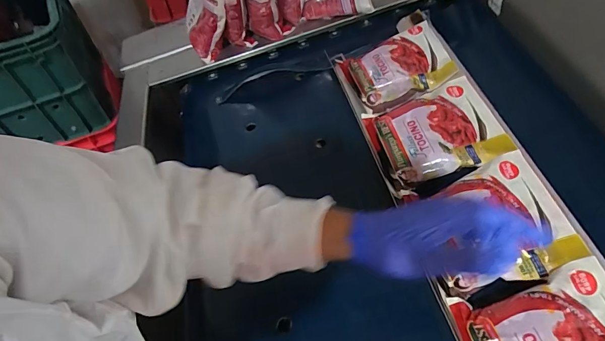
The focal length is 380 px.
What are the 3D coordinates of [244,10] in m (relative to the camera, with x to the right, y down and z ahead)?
(-0.105, -0.291, 0.702)

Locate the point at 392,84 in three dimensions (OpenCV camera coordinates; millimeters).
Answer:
(136, -129, 579)

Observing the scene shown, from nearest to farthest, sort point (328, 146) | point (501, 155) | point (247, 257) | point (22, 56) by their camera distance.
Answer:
point (247, 257) → point (501, 155) → point (328, 146) → point (22, 56)

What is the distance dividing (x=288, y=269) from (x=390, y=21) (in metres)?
0.569

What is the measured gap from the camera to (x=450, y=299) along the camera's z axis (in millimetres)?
398

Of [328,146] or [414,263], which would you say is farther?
[328,146]

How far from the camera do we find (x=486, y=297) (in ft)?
1.343

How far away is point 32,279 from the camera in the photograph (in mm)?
228

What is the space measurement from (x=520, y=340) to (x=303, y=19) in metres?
0.621

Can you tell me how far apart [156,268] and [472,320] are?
301mm

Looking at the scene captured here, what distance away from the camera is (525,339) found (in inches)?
13.59

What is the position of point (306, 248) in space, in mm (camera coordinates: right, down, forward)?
(3, 67, 328)

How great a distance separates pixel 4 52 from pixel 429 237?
781 mm

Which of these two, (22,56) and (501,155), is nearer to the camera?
(501,155)

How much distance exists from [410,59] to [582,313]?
1.300 ft

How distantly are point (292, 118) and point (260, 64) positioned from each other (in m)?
0.122

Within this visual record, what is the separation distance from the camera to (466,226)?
306 millimetres

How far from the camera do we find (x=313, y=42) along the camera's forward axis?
0.737m

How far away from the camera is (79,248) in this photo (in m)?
0.253

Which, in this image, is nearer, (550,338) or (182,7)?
(550,338)

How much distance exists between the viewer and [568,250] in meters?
0.393

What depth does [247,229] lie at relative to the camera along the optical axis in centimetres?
32.7

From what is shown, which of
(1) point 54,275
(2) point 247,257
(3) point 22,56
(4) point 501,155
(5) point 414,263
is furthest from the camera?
(3) point 22,56
